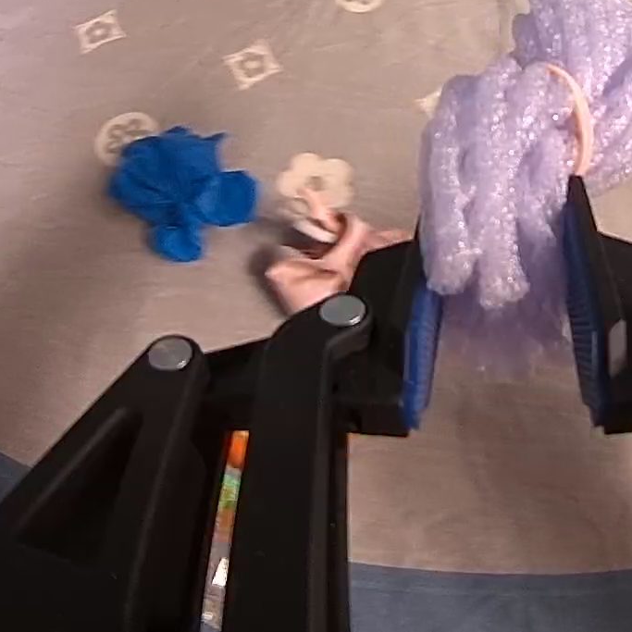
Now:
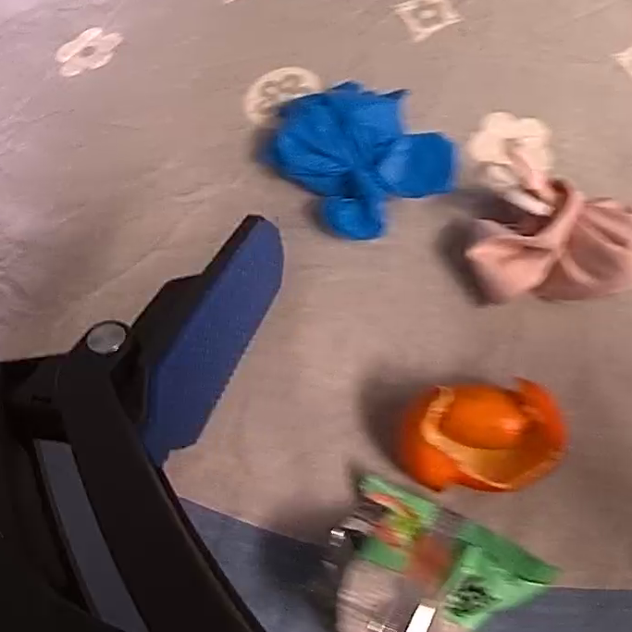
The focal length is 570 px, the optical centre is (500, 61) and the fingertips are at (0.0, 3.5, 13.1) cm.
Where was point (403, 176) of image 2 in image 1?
[215, 207]
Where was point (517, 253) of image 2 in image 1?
[310, 273]
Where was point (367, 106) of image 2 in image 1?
[190, 148]
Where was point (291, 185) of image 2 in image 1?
[131, 215]
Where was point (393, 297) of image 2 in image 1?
[212, 310]
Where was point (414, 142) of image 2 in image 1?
[224, 179]
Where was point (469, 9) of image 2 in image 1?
[289, 60]
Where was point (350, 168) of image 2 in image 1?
[173, 201]
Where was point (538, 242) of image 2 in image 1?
[326, 265]
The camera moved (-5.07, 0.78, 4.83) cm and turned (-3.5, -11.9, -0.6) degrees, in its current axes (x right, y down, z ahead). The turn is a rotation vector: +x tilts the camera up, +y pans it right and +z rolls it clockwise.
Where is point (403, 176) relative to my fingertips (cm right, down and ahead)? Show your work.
Match in image 1: (215, 207)
Lens distortion: too large to triangulate
Depth by eye ≈ 26.2 cm
Right of the camera = (x - centre x) * depth / focal length = (403 - 500) * 26.2 / 570 = -4.5 cm
Down from the camera = (y - centre y) * depth / focal length = (176 - 61) * 26.2 / 570 = 5.3 cm
From the fingertips = (right, down, depth) - fingertips = (-4.5, 5.3, 26.2) - (0.0, 3.5, 13.1) = (-4.5, 1.8, 13.1) cm
Between the fingers? no
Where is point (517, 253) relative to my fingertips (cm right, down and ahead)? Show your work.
Match in image 1: (310, 273)
Lens distortion: too large to triangulate
Depth by eye ≈ 24.9 cm
Right of the camera ≈ 0.8 cm
Down from the camera ≈ 8.7 cm
From the fingertips = (right, down, depth) - fingertips = (0.8, 8.7, 24.9) - (0.0, 3.5, 13.1) = (0.8, 5.2, 11.8) cm
Between the fingers? no
